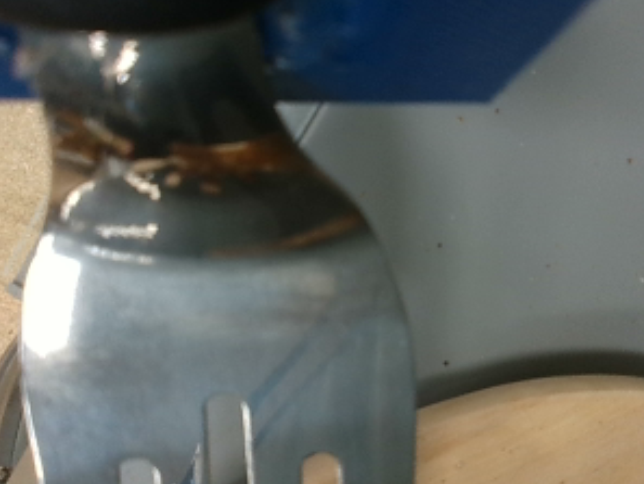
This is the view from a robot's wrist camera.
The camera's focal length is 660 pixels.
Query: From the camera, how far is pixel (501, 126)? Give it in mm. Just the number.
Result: 140
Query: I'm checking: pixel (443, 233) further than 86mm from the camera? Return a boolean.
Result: True
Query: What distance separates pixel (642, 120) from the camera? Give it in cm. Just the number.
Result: 14.3
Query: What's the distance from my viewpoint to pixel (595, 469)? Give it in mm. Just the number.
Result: 138
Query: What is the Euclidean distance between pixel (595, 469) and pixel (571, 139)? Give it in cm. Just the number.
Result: 7.0
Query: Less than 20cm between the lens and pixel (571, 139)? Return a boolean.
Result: True
